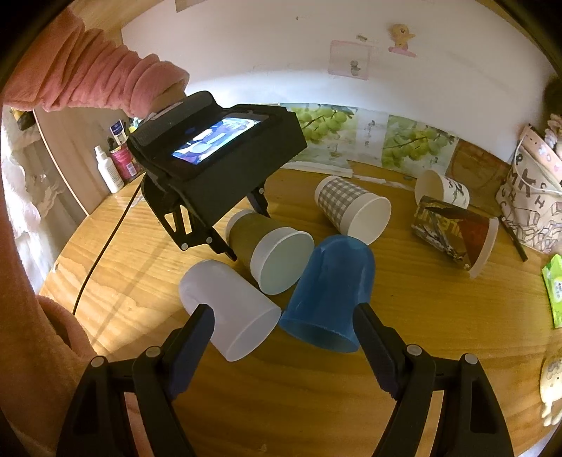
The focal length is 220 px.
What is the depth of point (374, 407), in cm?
14.8
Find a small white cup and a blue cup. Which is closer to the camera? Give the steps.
Small white cup: pixel (360, 213), depth ~ 21.6 cm
Blue cup: pixel (336, 281), depth ~ 17.2 cm
Compare the depths: 17.2 < 21.6
Closer: blue cup
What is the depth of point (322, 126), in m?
0.381
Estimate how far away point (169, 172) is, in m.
0.110
